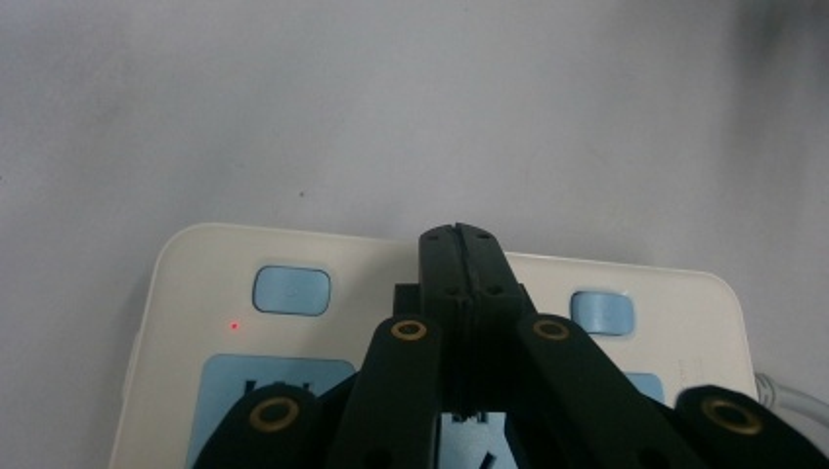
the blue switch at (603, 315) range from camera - 11.8 cm
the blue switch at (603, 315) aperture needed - 1.1 cm
